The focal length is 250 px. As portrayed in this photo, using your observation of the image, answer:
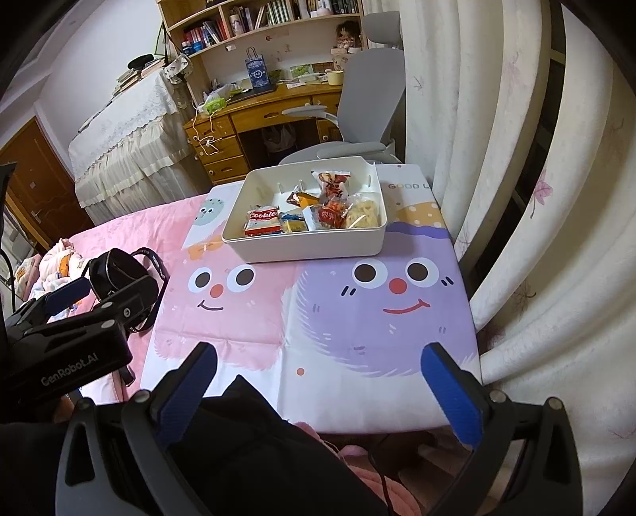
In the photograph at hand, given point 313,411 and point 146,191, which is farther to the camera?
point 146,191

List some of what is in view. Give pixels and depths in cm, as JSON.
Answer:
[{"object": "cartoon tablecloth", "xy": [301, 301], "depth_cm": 44.3}]

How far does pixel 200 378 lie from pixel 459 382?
4.35 inches

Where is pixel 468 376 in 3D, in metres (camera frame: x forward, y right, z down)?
(0.080, 0.062, 0.043)

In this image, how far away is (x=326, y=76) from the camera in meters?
1.105

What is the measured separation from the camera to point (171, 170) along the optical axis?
133.3 centimetres

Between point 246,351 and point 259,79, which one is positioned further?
point 259,79

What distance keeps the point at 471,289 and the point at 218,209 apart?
679mm

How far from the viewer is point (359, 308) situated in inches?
16.36

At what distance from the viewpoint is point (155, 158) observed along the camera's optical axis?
1.240m

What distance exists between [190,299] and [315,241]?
310mm

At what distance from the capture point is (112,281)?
1.791ft

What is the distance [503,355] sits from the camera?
25.3cm

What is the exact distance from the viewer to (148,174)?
1.334 m

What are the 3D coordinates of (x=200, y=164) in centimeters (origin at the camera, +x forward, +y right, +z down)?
(149.2, -86.4, -79.4)

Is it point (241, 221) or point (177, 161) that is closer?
point (241, 221)

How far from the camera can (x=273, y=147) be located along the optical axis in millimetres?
1626

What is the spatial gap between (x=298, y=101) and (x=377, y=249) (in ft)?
3.667
